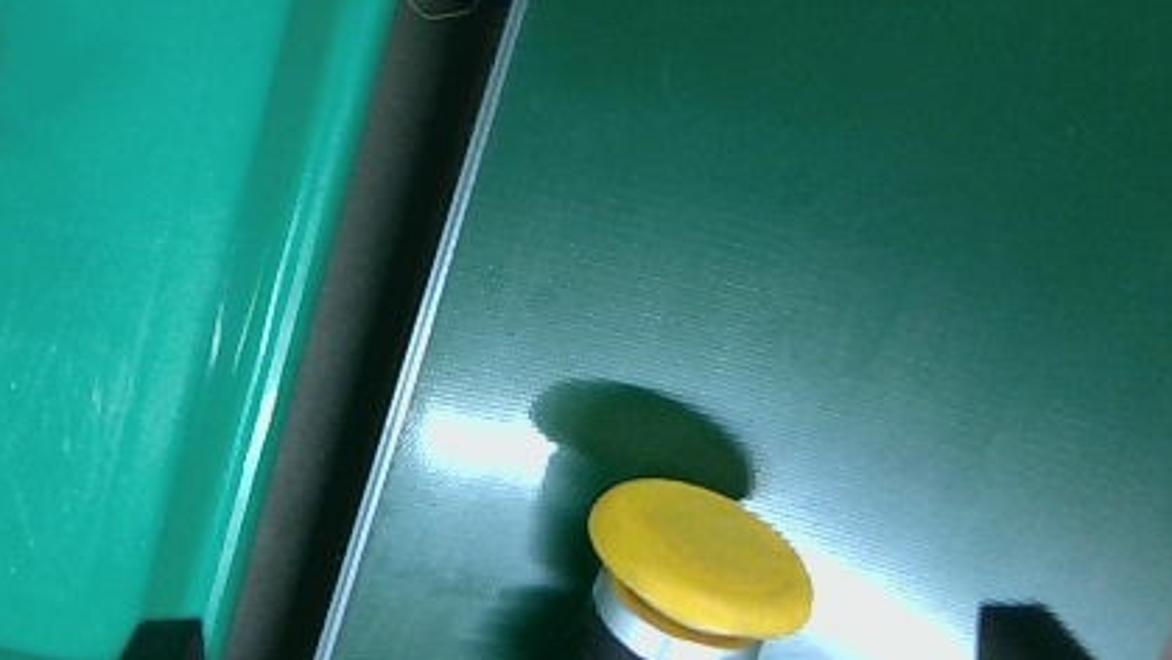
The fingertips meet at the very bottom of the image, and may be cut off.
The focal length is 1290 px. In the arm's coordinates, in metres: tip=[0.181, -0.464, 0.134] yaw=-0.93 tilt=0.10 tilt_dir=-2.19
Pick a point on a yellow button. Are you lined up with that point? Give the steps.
Yellow button: pixel (700, 560)
Going straight down, the gripper lands at: (543, 439)
Gap right in the picture: about 0.025 m
Gap up in the picture: about -0.016 m
Picture right, in the arm's axes = (cos(yaw), sin(yaw)) = (cos(-0.93), sin(-0.93)) = (0.598, -0.802)
Picture up, in the arm's axes = (-sin(yaw), cos(yaw)) = (0.802, 0.598)
Move = gap right * picture right + gap up * picture up = 0.025 * (0.598, -0.802) + (-0.016) * (0.802, 0.598) = (0.002, -0.030) m
Goal = tip + move = (0.181, -0.464) + (0.002, -0.030) = (0.183, -0.494) m
Length of the move = sqrt(0.002^2 + (-0.030)^2) = 0.030 m
Lined up (within 0.02 m)? 0.030 >= 0.02, so no
